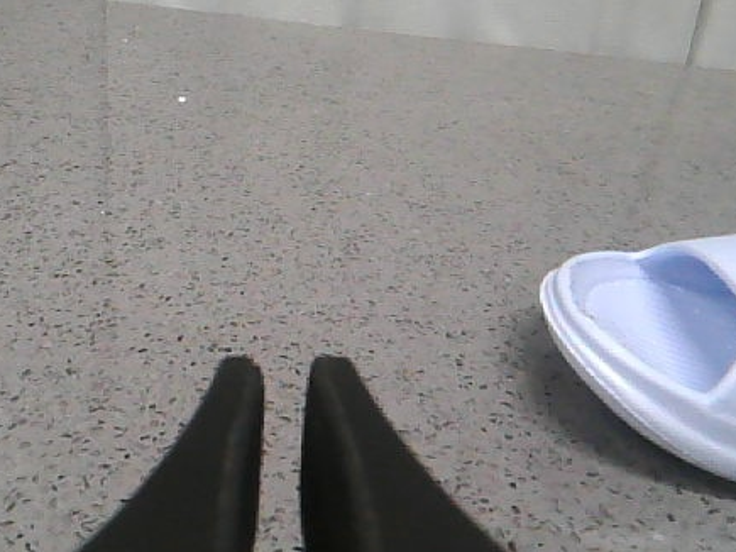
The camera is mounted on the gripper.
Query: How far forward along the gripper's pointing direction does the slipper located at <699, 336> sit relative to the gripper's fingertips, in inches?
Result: 4.5in.
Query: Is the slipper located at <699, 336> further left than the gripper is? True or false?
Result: False.
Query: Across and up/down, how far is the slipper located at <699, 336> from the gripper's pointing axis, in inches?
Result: Right: 4.8in and down: 2.2in.
